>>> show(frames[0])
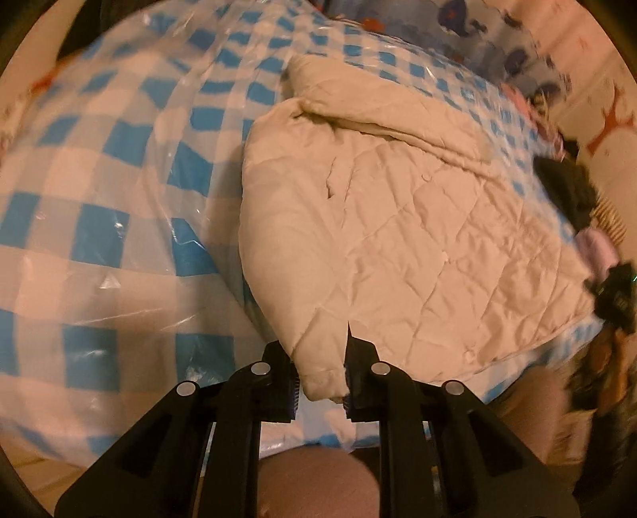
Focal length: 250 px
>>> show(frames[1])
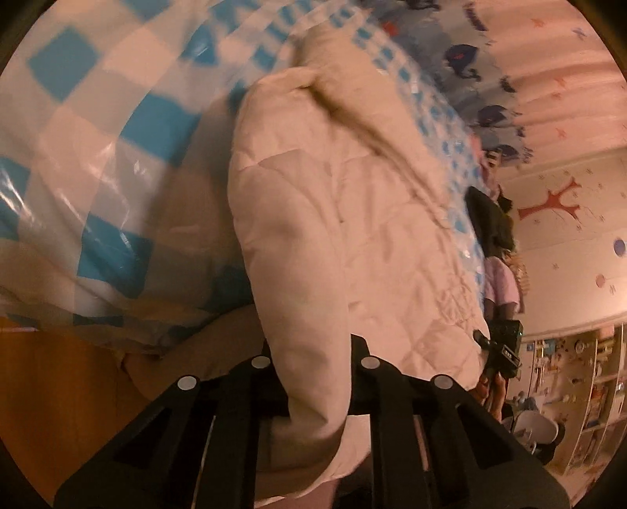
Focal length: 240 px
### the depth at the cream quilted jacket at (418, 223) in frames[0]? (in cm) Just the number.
29.4

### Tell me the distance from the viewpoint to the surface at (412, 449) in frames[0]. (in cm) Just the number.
4.3

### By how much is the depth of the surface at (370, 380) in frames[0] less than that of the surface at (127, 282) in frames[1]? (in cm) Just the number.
5.3

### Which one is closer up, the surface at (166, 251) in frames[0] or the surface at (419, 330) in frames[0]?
surface at (166, 251) in frames[0]

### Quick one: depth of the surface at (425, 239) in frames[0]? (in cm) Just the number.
28.5

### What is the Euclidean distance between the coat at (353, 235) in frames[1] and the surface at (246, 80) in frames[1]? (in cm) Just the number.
20.0

